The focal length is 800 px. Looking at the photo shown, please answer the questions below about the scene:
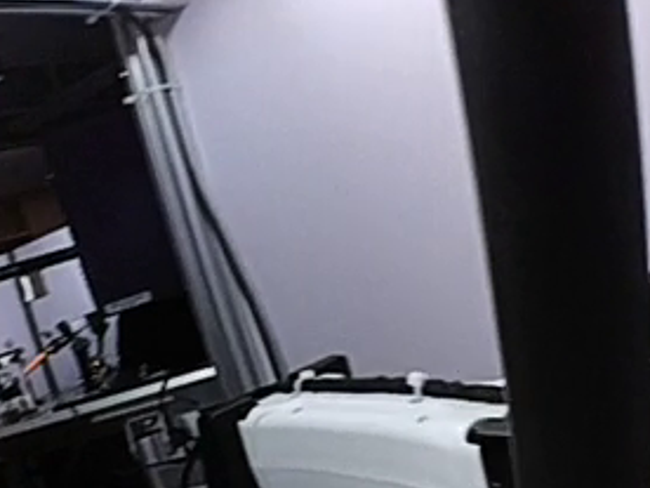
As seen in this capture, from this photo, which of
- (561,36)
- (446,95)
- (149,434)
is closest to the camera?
(561,36)

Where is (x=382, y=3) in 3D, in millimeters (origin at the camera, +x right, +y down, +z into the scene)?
(40, -173, 560)

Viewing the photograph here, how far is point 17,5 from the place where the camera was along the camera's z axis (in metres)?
0.519

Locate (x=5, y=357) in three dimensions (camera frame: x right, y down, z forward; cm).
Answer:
(-149.8, 50.5, 353.4)

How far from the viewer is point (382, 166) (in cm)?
58.4

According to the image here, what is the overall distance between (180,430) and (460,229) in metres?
0.413

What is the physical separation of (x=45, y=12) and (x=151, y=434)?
46.6 centimetres

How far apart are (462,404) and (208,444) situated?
0.153m

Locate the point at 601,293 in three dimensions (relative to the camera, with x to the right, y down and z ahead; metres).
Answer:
(0.019, 0.003, 0.053)

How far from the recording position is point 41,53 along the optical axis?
3937 millimetres

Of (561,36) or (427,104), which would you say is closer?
(561,36)

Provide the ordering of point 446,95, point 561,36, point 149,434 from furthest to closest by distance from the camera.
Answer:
1. point 149,434
2. point 446,95
3. point 561,36

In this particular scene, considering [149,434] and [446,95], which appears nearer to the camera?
[446,95]

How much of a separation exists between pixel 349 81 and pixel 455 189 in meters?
0.113

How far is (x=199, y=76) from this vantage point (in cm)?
65.5

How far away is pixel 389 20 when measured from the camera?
22.03 inches

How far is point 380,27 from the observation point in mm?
565

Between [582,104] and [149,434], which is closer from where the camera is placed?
[582,104]

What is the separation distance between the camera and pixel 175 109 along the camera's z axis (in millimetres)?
660

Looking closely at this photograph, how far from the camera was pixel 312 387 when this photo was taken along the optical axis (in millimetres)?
404

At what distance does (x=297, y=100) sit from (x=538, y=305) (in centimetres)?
56.9

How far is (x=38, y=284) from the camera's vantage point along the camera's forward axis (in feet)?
12.295

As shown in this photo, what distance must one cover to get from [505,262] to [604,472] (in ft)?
0.062
